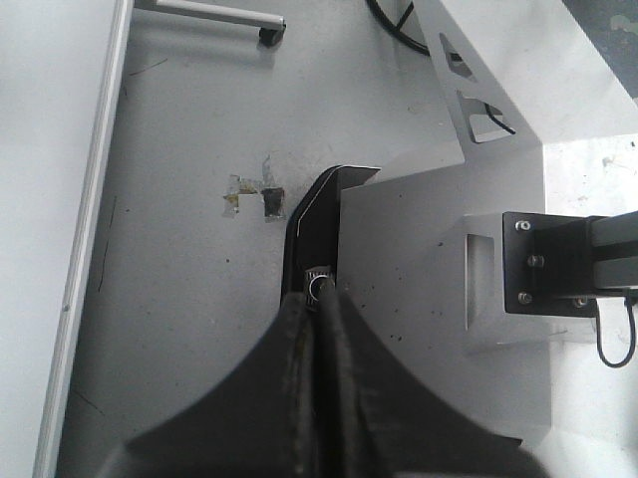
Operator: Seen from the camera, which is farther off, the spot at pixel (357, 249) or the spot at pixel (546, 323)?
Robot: spot at pixel (357, 249)
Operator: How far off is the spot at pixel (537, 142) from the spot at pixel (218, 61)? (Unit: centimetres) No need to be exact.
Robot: 85
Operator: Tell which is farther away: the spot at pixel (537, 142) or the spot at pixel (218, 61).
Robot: spot at pixel (218, 61)
